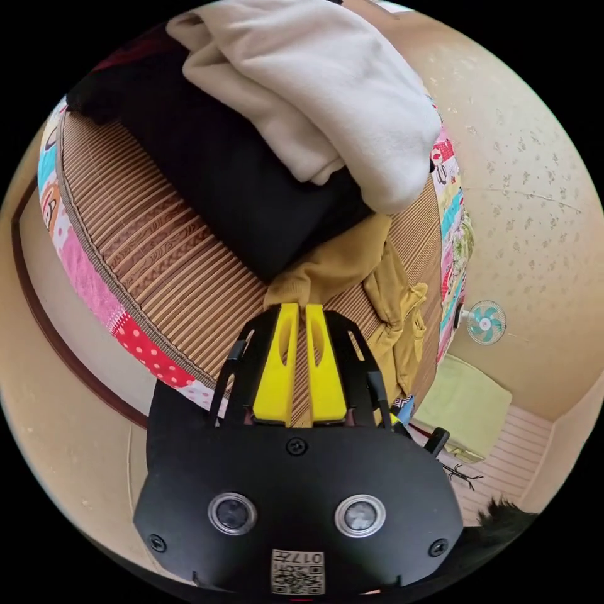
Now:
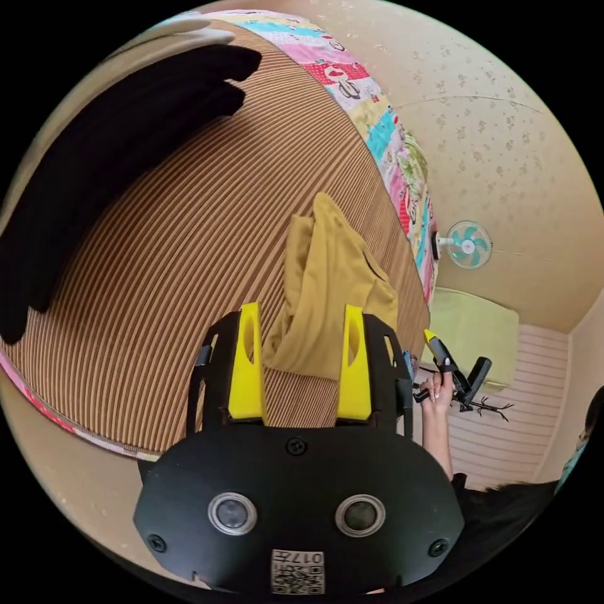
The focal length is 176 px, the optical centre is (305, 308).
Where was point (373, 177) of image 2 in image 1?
[437, 254]
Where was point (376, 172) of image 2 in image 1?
[440, 250]
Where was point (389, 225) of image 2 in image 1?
[434, 293]
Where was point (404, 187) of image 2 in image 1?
[451, 262]
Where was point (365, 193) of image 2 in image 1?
[430, 267]
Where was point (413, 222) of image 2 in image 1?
[448, 292]
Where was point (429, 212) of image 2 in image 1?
[461, 286]
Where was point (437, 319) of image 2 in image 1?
[439, 382]
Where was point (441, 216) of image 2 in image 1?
[470, 292]
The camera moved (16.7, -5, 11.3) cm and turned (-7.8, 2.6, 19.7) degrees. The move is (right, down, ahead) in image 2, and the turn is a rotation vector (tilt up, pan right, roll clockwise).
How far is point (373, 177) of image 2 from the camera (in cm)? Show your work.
In image 1: (437, 254)
Lens distortion: too large to triangulate
Depth by eye ≈ 39.5 cm
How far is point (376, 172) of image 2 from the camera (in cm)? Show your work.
In image 1: (440, 250)
Lens distortion: too large to triangulate
Depth by eye ≈ 40.8 cm
